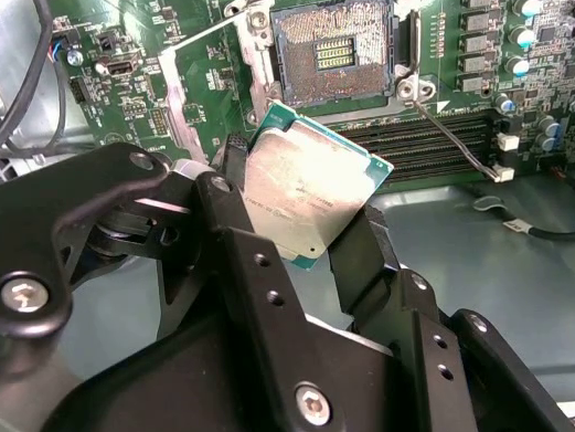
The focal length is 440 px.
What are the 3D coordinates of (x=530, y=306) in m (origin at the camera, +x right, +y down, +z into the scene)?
(0.109, 0.041, 0.200)

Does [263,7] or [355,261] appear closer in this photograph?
[355,261]

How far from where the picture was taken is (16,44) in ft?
0.75

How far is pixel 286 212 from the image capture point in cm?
15.0

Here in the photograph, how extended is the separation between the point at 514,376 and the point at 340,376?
46 millimetres

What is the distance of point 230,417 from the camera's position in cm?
6.3

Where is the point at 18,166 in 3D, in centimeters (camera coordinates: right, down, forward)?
(-17.3, -3.2, 27.1)

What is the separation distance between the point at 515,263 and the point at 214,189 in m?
0.17

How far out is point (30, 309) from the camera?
60 mm

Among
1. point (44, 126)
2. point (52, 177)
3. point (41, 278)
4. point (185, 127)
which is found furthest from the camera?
point (44, 126)

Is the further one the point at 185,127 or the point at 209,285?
the point at 185,127

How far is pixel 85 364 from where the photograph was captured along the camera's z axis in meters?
0.20

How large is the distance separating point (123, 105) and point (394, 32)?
5.88 inches

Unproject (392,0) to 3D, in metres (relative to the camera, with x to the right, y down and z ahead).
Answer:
(0.050, -0.103, 0.209)

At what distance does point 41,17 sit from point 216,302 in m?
0.19

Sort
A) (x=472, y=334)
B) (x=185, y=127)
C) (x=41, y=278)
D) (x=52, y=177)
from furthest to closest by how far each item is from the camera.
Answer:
(x=185, y=127), (x=472, y=334), (x=52, y=177), (x=41, y=278)

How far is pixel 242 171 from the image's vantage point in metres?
0.13

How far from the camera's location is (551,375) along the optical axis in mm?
173

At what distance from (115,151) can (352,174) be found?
0.247 ft

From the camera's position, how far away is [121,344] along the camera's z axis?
20.9 cm

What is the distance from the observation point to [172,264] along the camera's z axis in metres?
0.11

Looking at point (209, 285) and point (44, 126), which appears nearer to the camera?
point (209, 285)

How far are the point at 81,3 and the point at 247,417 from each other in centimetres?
21.8
